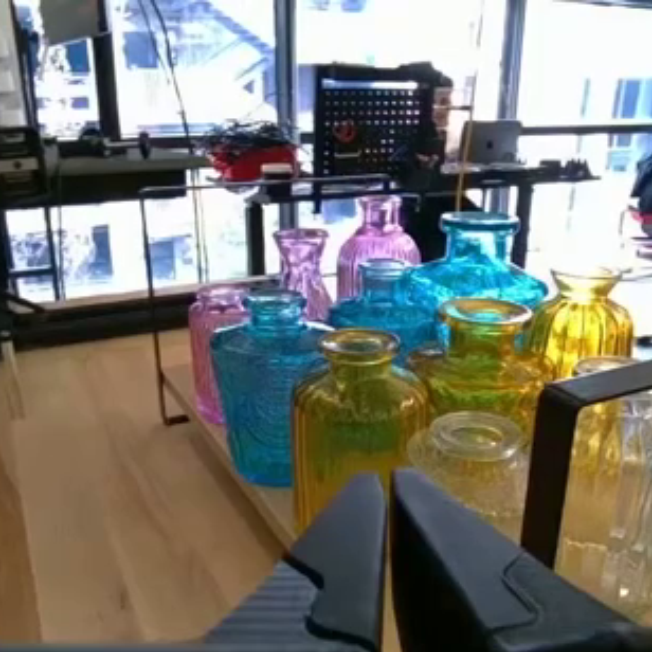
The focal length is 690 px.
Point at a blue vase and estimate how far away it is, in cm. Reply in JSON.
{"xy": [267, 352], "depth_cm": 35.7}
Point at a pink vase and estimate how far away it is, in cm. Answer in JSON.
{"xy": [379, 242], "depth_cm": 48.6}
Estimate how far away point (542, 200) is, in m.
4.219
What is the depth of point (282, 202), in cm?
255.9
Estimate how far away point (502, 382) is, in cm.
31.8
